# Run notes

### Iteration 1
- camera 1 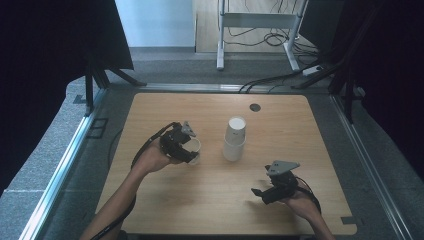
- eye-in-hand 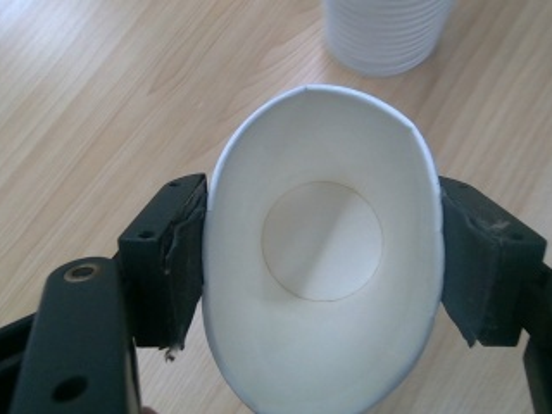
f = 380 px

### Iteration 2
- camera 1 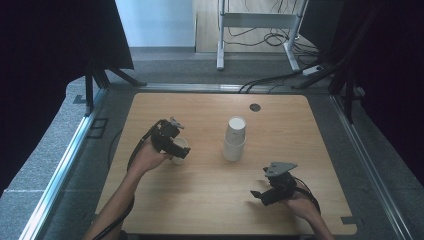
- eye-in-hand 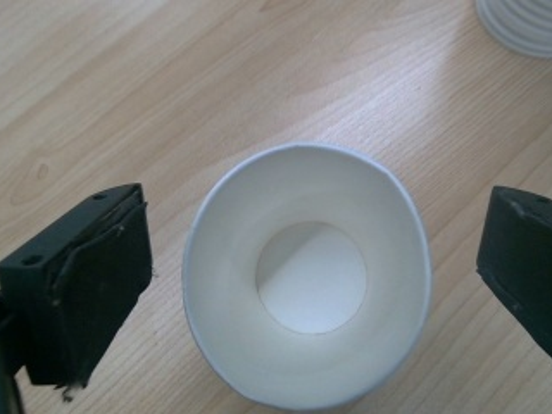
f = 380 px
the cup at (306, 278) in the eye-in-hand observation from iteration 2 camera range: 0.18 m
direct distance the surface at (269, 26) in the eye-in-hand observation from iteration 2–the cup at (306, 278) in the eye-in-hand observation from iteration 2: 0.15 m
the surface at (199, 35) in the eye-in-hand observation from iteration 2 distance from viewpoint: 0.22 m
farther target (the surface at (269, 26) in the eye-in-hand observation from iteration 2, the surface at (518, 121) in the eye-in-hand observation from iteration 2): The surface at (269, 26) in the eye-in-hand observation from iteration 2
